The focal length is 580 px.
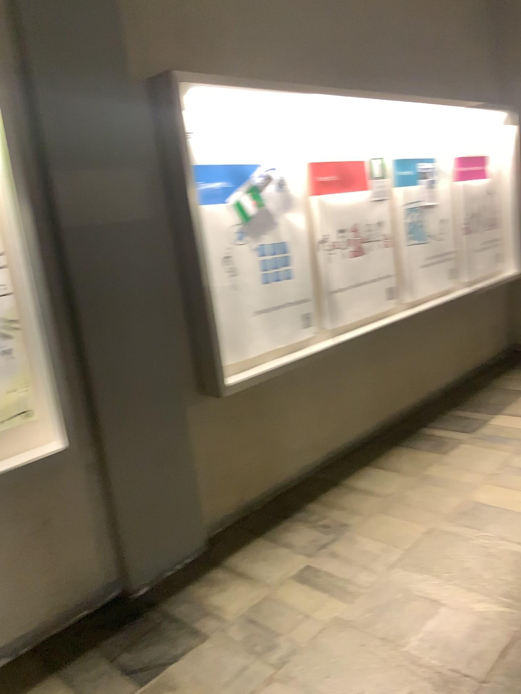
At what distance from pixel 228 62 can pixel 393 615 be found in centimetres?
264

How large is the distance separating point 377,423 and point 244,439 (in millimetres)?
1205

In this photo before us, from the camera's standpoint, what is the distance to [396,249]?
390 centimetres

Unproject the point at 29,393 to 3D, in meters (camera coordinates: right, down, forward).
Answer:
(-0.86, 0.20, 2.18)

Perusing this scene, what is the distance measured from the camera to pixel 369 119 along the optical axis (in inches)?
138

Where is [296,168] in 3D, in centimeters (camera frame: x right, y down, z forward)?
(20, -95, 320)

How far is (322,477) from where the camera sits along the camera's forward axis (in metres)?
3.42

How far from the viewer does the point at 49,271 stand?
7.36 ft

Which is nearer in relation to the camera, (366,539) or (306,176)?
(366,539)

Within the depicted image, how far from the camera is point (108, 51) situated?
2.38 meters

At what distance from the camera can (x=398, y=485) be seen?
3.22 meters

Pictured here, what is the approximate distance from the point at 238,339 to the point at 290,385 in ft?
1.48

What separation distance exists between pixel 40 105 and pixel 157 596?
203cm

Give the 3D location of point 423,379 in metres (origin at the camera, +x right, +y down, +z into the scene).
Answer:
(1.20, 0.29, 4.25)

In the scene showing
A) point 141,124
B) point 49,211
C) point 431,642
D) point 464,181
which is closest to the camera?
point 431,642

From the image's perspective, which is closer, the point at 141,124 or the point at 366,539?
the point at 141,124

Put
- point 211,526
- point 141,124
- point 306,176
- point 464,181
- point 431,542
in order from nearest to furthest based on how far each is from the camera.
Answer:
1. point 141,124
2. point 431,542
3. point 211,526
4. point 306,176
5. point 464,181

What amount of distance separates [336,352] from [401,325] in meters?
0.69

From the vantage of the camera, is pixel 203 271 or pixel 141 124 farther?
pixel 203 271

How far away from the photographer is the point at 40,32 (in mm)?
2047

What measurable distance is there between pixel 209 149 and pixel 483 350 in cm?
291

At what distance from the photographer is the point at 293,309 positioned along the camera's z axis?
329 cm

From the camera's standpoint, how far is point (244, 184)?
9.02ft
